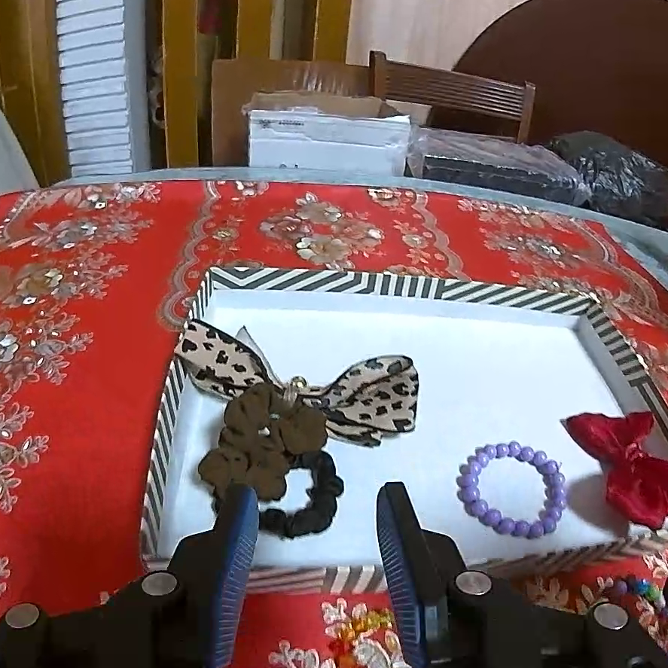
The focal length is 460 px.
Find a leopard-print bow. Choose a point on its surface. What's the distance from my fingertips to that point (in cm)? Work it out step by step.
Where the fingertips would meet: pixel (318, 497), depth ≈ 13.1 cm
Leopard-print bow: pixel (370, 403), depth ≈ 26.5 cm
Forward = object depth - fingertip depth = 26.5 - 13.1 = 13.4 cm
Right of the fingertips ≈ 3.0 cm
Down from the fingertips ≈ -2.0 cm
Distance = √(forward² + right² + down²) = √(13.4² + 3.0² + (-2.0)²) = 13.9 cm
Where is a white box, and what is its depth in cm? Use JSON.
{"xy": [312, 131], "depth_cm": 64.4}
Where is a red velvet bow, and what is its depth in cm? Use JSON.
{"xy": [647, 488], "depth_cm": 22.3}
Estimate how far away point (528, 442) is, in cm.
27.9
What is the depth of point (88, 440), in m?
0.256
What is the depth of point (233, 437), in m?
0.226
